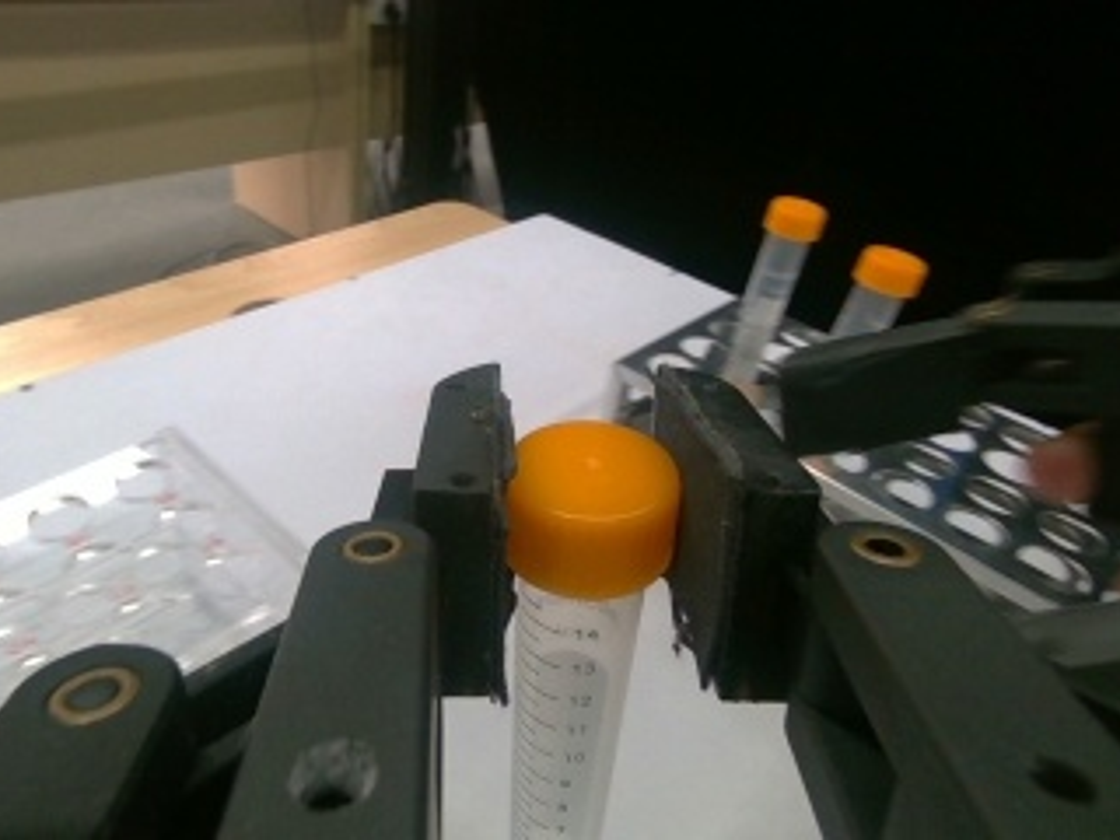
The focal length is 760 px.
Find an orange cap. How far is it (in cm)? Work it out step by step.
Position in the image: (596, 484)
Edges: (593, 421), (593, 596)
Span in pixels = 596 - 421 = 175 px
Real span ≈ 2.3 cm
Distance from the camera = focal length * real span / span in pixels = 760 * 2.3 / 175 = 10.0 cm
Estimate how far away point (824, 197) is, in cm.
105.6
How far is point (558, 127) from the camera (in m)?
1.374
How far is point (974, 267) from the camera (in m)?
0.949
